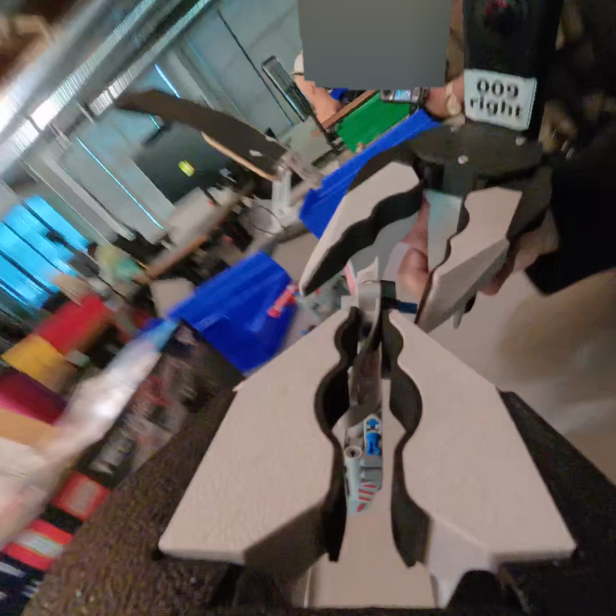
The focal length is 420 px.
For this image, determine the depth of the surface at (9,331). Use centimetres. 238.7 centimetres
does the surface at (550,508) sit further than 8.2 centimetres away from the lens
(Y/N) N
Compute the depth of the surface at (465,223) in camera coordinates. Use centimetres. 20.3 centimetres
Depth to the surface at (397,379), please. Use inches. 4.1 inches
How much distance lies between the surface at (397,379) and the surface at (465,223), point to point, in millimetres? 129 millimetres
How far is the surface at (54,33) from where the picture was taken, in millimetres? 5489 millimetres
